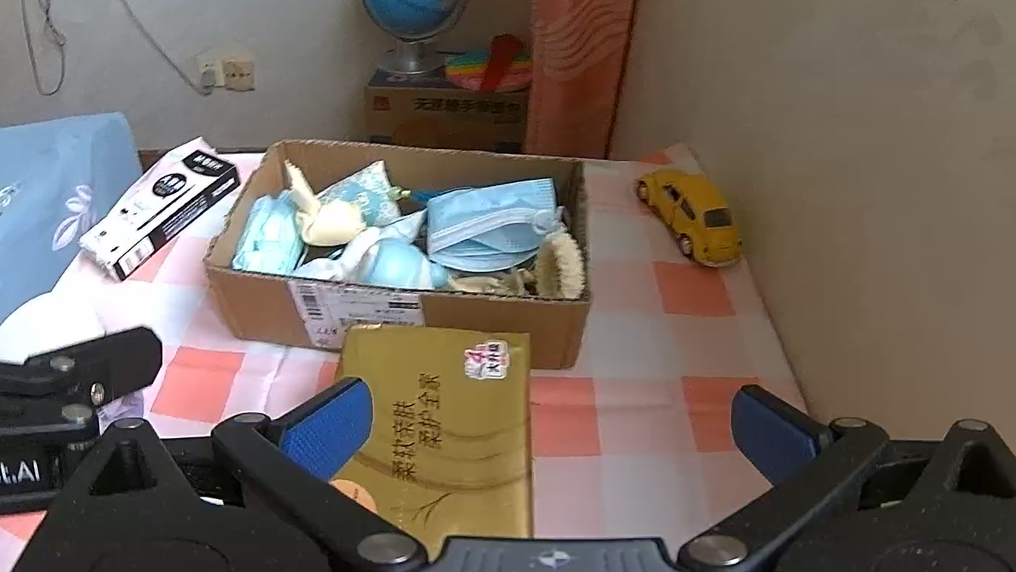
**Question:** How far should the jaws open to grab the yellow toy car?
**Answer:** 5.1 centimeters

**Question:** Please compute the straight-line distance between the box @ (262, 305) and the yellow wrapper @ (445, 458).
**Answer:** 15.8 centimeters

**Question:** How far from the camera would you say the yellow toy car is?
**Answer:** 42.9 centimeters

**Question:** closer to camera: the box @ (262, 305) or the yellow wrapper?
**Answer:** The yellow wrapper

